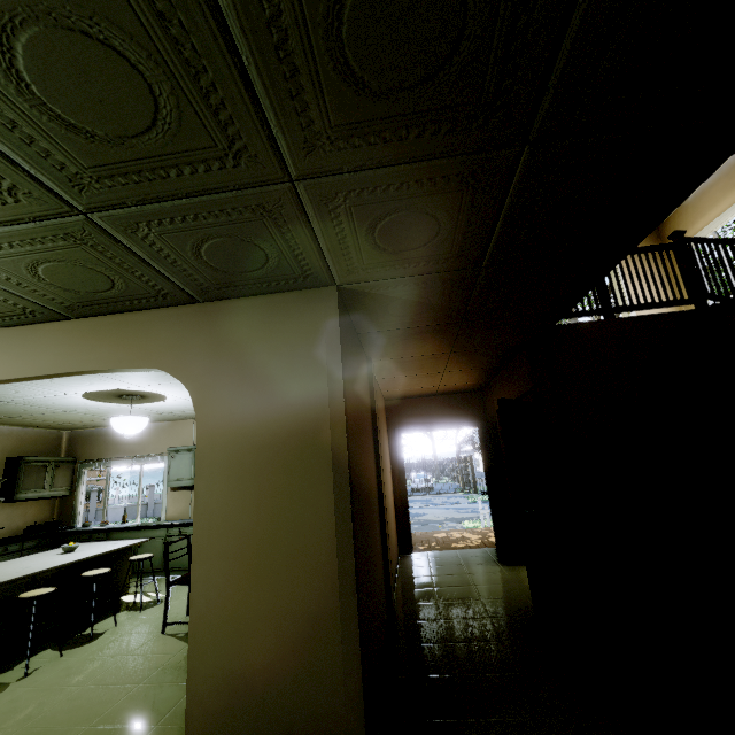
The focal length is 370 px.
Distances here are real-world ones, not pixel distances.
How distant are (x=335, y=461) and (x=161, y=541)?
607cm

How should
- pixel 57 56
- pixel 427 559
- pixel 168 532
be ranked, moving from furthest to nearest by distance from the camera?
pixel 168 532 > pixel 427 559 > pixel 57 56

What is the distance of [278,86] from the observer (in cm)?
122

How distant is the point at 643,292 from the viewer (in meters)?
4.47

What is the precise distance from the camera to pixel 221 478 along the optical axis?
7.68 feet

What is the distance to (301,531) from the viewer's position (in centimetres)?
221

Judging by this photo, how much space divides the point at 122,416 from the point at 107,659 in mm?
2738

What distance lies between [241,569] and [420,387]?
457 cm

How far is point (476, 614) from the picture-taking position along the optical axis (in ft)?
12.4

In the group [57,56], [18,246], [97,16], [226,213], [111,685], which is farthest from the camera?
[111,685]

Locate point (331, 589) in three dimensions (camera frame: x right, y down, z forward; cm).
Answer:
(-21, 127, 211)

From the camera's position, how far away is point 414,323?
3.40 metres

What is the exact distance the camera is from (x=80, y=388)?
466cm

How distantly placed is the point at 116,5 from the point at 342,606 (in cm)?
262

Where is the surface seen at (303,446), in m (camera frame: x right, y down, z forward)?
(-0.40, 0.50, 2.33)

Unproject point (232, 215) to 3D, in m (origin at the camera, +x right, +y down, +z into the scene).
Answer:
(-0.66, -0.75, 1.81)

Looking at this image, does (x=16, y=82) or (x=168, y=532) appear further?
(x=168, y=532)

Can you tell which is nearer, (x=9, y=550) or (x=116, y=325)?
(x=116, y=325)

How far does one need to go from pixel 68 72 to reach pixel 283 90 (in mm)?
646

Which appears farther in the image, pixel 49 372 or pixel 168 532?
pixel 168 532

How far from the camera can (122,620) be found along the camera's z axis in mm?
4461

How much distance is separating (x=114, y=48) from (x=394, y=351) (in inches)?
134

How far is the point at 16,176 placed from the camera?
148cm
